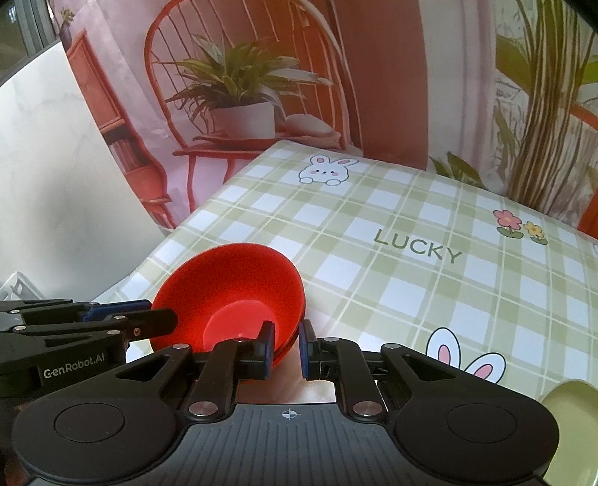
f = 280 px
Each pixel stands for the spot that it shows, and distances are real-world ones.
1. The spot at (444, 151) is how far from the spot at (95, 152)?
38.9 in
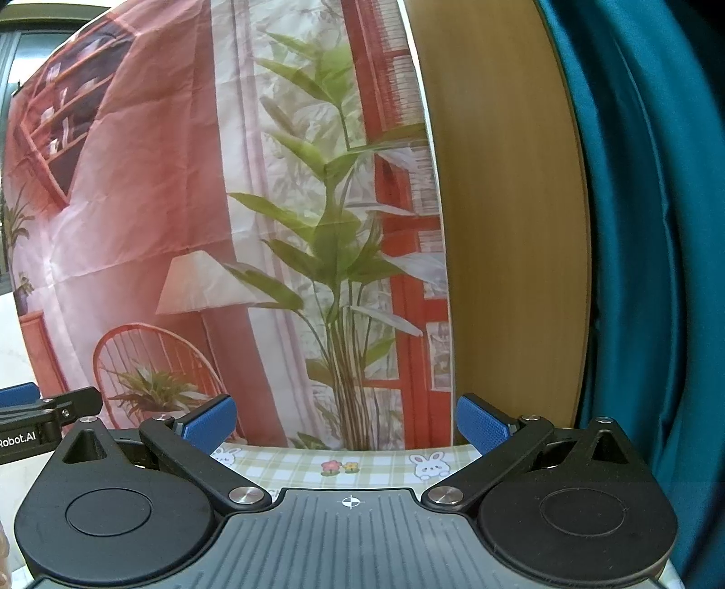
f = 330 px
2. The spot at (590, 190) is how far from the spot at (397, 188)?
15.4 in
